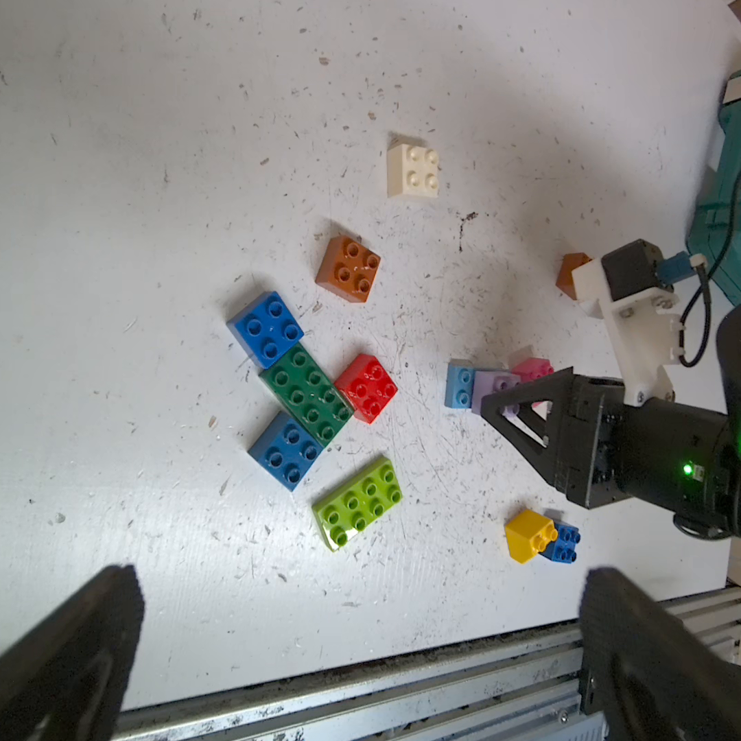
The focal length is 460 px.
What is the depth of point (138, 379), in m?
0.252
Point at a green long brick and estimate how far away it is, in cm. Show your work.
Location: (297, 381)
Endpoints: (290, 412), (329, 379)
Apparent size = sqrt((329 - 290)^2 + (412 - 379)^2) = 51 px
Physical size: about 3.2 cm
Depth = focal length * physical size / apparent size = 460 * 3.2 / 51 = 28.9 cm
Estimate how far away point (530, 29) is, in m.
0.396
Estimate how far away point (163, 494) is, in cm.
26.1
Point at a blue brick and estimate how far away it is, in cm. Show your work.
Location: (265, 327)
Endpoints: (248, 306), (286, 351)
Apparent size = sqrt((286 - 248)^2 + (351 - 306)^2) = 59 px
Physical size: about 3.3 cm
Depth = focal length * physical size / apparent size = 460 * 3.3 / 59 = 25.7 cm
